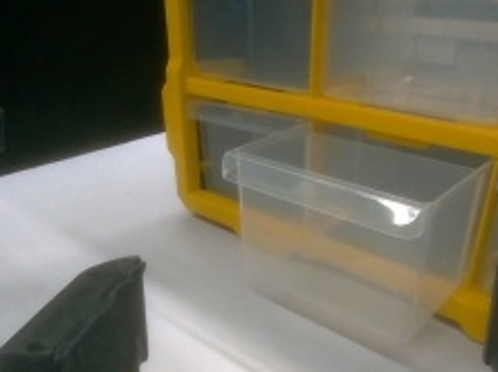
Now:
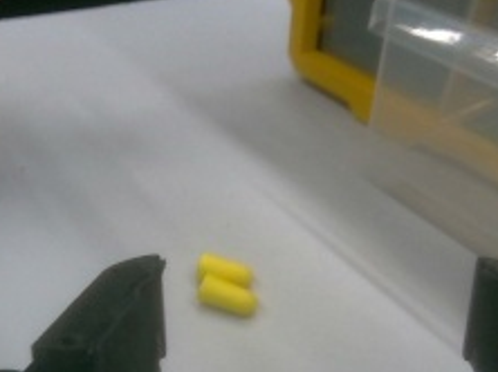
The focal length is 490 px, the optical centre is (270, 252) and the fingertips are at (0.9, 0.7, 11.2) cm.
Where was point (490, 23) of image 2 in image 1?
[325, 159]
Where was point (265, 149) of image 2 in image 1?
[164, 278]
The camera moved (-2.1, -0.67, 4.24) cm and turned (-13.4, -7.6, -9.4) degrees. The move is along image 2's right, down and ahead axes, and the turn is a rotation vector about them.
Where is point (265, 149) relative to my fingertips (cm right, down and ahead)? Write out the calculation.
Match in image 1: (164, 278)
Lens distortion: small
With the camera's turn undone = (164, 278) rotated by (13.4, 7.6, 9.4) degrees = (236, 151)
Disparity in x = 236 - 265 = -29 px
Pixels from centre = 236 - 270 = -34 px
Depth = (focal length × move right - pixels from centre × move ahead) / disparity = (490 × (-2.1) - (-34) × 4.24) / (-29) = (-1029 - (-144.16)) / (-29) = -884.84 / (-29) = 30.5 cm
Right of the camera = (x - centre x) × depth / focal length = (265 - 270) × 30.5 / 490 = -0.3 cm
Down from the camera = (y - centre y) × depth / focal length = (149 - 252) × 30.5 / 490 = -6.4 cm
Offset = (right, down, depth) - fingertips = (-0.3, -6.4, 30.5) - (0.9, 0.7, 11.2) = (-1.2, -7.1, 19.3) cm
Is that point where the fingertips would close? no
